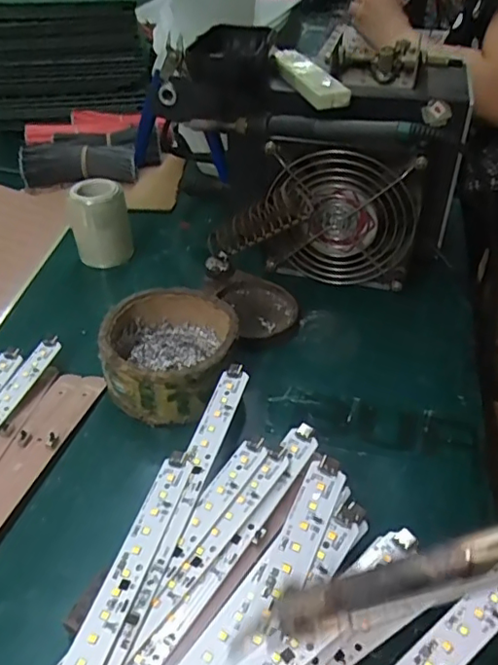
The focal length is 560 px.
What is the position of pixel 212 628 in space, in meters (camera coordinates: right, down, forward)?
(-0.016, 0.127, 0.240)

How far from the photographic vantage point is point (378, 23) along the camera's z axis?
677 mm

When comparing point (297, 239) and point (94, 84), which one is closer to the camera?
point (297, 239)

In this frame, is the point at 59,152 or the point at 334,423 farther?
the point at 59,152

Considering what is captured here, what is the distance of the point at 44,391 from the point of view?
364 millimetres

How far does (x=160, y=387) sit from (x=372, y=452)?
0.432ft

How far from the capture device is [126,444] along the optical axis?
339 millimetres

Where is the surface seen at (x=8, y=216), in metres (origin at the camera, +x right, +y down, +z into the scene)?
(-0.217, -0.104, 0.507)

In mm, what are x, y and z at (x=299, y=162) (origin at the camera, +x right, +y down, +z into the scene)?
(35, -119, 394)

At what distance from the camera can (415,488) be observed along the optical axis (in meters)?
0.314

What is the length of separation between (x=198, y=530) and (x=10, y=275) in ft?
0.957

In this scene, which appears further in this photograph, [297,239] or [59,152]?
[59,152]

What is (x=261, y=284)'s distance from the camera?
43.8 centimetres

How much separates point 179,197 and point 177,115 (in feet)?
0.365

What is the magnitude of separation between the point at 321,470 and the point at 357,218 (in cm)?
20.9

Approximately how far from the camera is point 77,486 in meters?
0.317

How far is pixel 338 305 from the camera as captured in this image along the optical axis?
47.1cm

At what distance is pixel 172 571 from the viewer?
0.256m

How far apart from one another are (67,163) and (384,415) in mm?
415

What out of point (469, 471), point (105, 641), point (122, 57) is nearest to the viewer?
point (105, 641)

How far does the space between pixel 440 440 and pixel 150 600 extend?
191mm

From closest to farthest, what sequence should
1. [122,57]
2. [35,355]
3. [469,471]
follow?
[469,471] → [35,355] → [122,57]

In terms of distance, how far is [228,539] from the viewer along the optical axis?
0.265m
